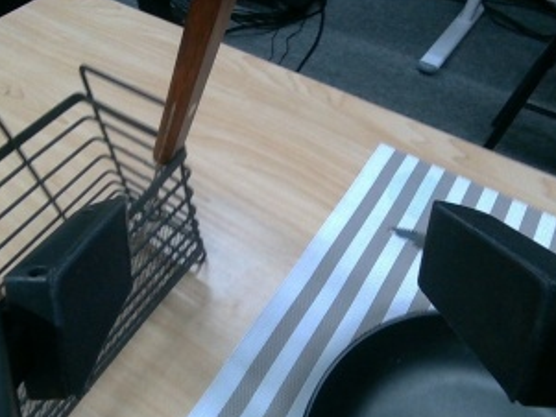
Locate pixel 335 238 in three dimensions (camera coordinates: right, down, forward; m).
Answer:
(0.044, 0.024, 0.319)

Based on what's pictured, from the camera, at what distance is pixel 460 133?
1.28 m

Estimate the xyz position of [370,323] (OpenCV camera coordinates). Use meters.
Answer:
(0.062, 0.078, 0.281)

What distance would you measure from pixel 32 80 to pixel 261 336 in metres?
0.37

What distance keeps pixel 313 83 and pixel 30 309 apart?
0.41m

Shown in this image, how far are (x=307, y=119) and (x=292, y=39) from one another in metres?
1.27

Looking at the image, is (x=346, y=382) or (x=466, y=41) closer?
(x=346, y=382)

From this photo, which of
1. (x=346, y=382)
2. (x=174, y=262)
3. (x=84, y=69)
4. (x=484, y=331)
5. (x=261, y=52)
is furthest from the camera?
(x=261, y=52)

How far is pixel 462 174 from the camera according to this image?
0.36m

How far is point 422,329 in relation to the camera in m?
0.26

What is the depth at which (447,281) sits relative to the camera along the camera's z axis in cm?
9.3

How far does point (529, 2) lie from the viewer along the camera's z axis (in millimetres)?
1740

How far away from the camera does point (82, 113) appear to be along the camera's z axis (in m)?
0.39

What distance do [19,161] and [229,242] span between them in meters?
0.21

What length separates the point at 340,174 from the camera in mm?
358

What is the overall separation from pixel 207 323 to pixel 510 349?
224 millimetres

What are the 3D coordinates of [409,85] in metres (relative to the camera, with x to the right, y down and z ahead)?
(0.439, -0.416, 1.403)

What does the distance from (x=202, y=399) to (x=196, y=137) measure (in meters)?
0.23

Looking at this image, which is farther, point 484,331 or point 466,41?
point 466,41

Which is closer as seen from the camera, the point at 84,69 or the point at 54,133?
the point at 84,69

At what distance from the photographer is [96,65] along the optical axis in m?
0.43

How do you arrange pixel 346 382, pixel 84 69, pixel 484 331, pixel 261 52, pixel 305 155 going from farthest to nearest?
pixel 261 52, pixel 305 155, pixel 346 382, pixel 84 69, pixel 484 331

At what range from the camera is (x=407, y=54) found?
59.45 inches
